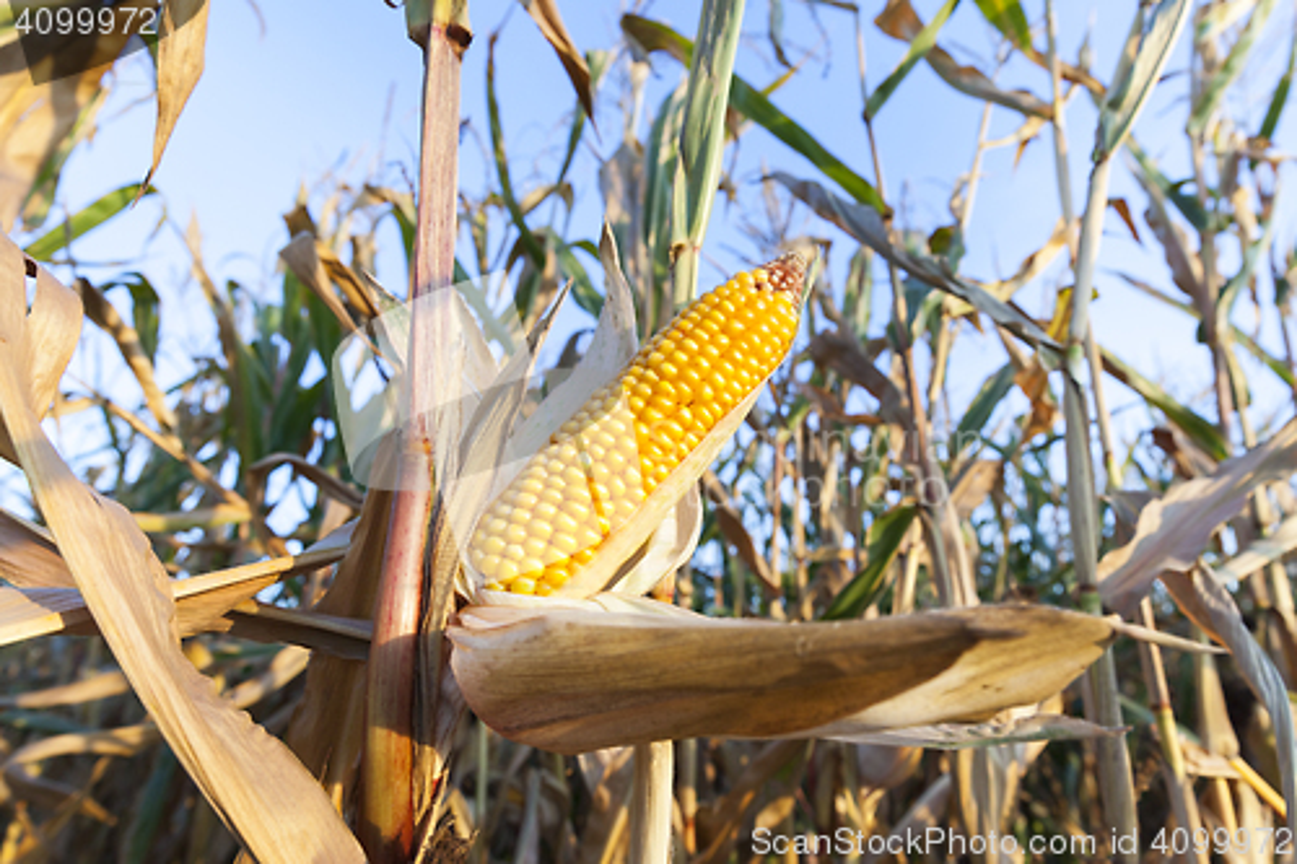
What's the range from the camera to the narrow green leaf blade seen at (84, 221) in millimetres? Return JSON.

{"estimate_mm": 629}

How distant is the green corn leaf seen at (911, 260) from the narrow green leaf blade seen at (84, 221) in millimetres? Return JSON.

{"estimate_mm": 616}

